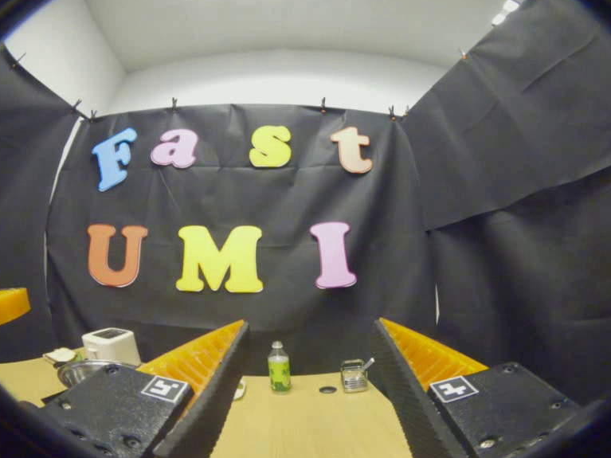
distance camera point 276,415
Measure in inches. No need to be exact.
approximately 19 inches
What's the distance from my viewpoint to the white box-shaped appliance at pixel 110,345 in inches? No need to be exact.
approximately 21 inches
Say the depth of the small bottle at pixel 279,366. Measure in inches. No need to be exact.
approximately 25 inches
